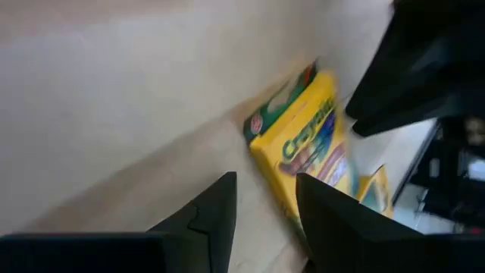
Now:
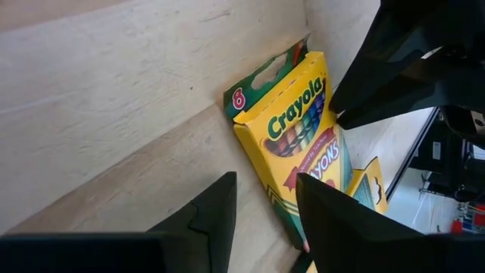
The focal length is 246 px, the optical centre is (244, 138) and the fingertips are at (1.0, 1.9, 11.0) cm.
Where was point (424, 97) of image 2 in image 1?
[437, 107]
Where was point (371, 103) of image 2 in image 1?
[387, 112]
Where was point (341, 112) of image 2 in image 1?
[355, 121]
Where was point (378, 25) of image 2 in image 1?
[390, 37]
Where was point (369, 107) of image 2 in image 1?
[384, 115]
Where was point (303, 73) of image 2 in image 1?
[314, 95]
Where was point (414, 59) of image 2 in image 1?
[431, 72]
